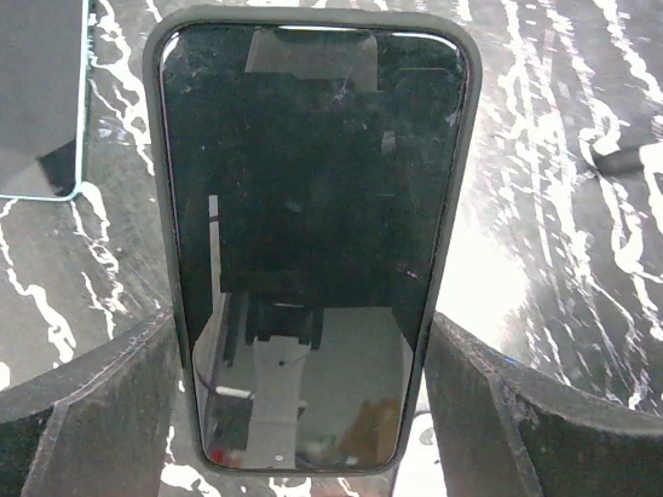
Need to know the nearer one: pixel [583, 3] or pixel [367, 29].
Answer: Pixel [367, 29].
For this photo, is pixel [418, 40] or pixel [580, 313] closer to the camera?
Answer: Pixel [418, 40].
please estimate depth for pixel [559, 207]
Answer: Roughly 0.334m.
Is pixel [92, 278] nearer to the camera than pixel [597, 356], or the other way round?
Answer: Pixel [92, 278].
